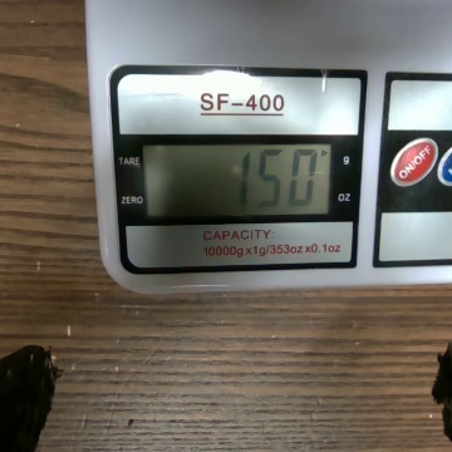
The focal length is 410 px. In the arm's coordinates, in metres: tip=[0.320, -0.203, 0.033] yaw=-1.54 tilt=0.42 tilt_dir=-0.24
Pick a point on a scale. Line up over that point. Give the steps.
Scale: pixel (349, 143)
Going straight down, the gripper lands at: (235, 321)
Gap right in the image ~ 0.030 m
Gap up in the image ~ 0.056 m
Image right, in the arm's axes = (cos(yaw), sin(yaw)) = (cos(-1.54), sin(-1.54)) = (0.031, -1.000)
Image up, in the arm's axes = (-sin(yaw), cos(yaw)) = (1.000, 0.031)
Move = gap right * image right + gap up * image up = 0.030 * (0.031, -1.000) + 0.056 * (1.000, 0.031) = (0.057, -0.028) m
Goal = tip + move = (0.320, -0.203) + (0.057, -0.028) = (0.377, -0.231) m
Distance to move = sqrt(0.057**2 + (-0.028)**2) = 0.064 m
Already lined up (within 0.02 m)? 0.064 >= 0.02, so no
